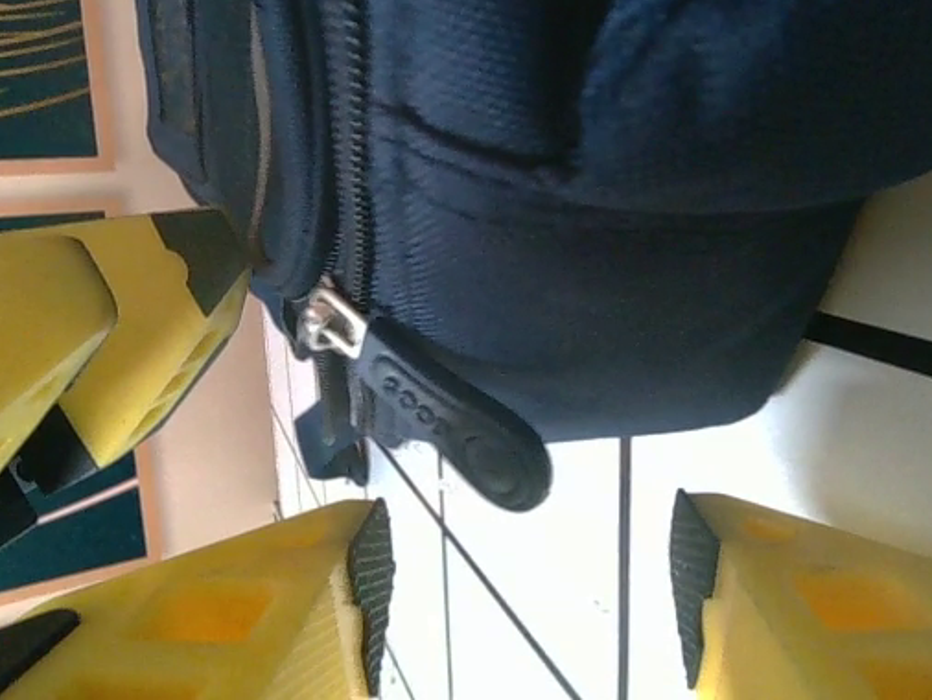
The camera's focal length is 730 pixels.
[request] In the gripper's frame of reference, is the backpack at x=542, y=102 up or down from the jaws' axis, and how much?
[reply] 2.2 in up
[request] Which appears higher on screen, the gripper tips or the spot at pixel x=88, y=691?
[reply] the gripper tips
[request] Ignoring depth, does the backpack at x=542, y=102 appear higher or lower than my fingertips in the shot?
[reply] higher
